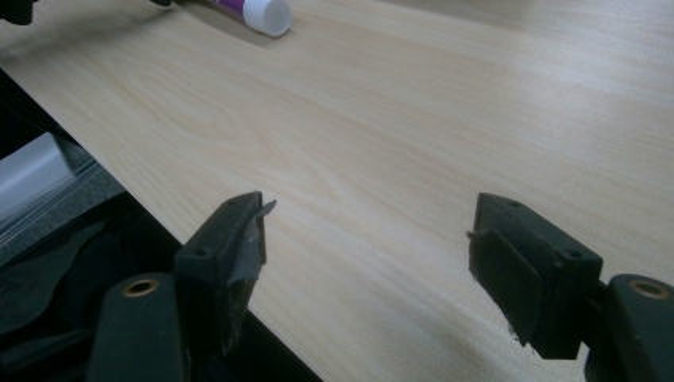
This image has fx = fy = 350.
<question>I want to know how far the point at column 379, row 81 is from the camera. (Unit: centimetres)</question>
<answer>21.4 centimetres</answer>
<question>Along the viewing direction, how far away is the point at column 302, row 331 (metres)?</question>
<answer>0.135 metres</answer>
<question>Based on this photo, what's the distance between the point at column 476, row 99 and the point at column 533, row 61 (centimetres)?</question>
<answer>4.6 centimetres</answer>
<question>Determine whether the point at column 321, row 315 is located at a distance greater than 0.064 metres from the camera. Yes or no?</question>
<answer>yes</answer>
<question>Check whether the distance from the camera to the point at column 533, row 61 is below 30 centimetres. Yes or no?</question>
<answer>yes</answer>
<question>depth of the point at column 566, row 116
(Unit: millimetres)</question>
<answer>173 millimetres</answer>
